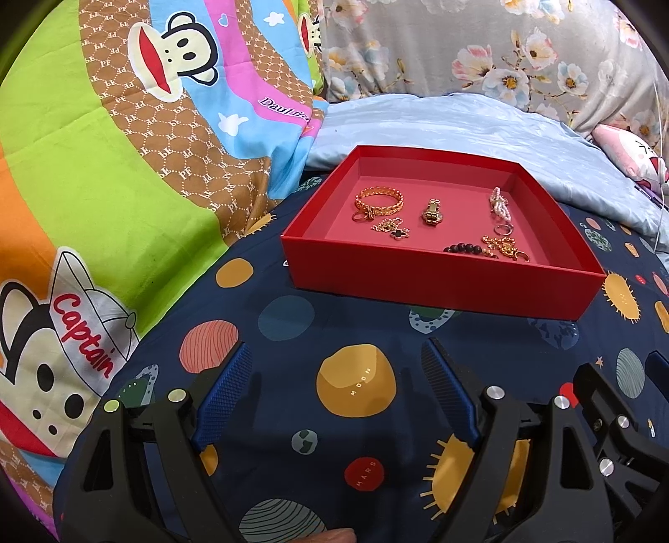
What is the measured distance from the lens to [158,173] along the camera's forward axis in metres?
0.21

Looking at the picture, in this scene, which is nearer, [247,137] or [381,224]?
[381,224]

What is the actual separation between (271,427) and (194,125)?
36.0 centimetres

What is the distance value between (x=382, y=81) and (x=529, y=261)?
3.426 feet

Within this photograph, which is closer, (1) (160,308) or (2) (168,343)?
(2) (168,343)

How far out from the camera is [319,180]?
14.34 inches

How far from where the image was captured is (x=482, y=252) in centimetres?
20.6

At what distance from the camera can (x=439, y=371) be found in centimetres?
8.7

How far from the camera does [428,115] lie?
1.980 ft

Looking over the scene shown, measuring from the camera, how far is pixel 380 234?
0.24 m

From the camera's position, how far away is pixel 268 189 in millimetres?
321

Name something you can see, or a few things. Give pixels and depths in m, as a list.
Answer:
- cartoon-monkey quilt (125,176): 0.175 m

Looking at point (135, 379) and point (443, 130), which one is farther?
point (443, 130)

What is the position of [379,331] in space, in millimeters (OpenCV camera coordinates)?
(28, 39, 161)

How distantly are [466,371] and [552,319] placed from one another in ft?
0.44

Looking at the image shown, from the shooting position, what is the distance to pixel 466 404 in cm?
6.4

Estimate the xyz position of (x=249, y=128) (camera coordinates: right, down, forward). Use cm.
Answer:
(-13.8, -23.2, 35.5)

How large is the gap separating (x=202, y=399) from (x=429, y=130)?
545mm
